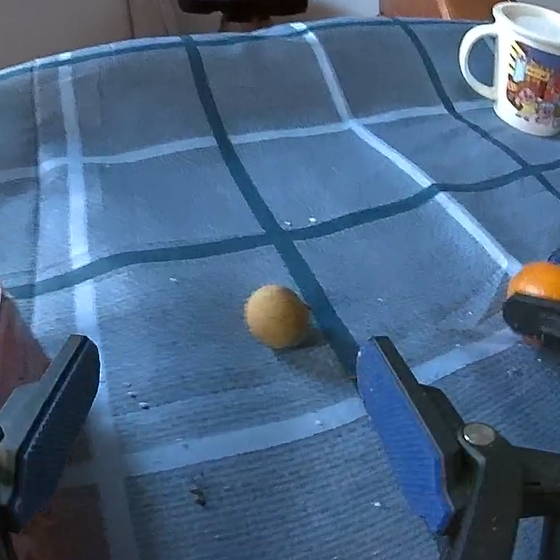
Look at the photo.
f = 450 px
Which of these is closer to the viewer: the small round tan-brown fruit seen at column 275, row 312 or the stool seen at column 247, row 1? The small round tan-brown fruit.
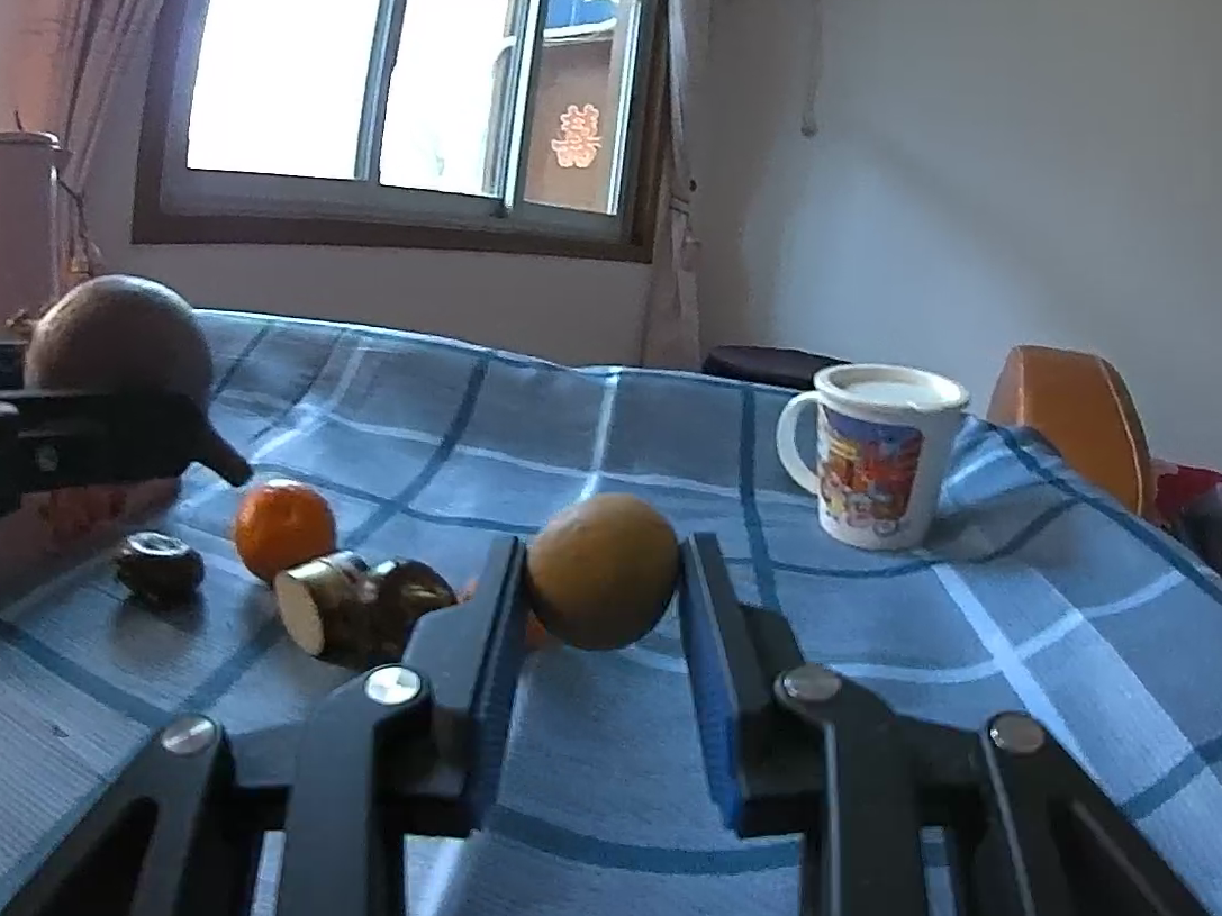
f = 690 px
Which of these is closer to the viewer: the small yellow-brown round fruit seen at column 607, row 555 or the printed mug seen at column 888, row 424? The small yellow-brown round fruit.
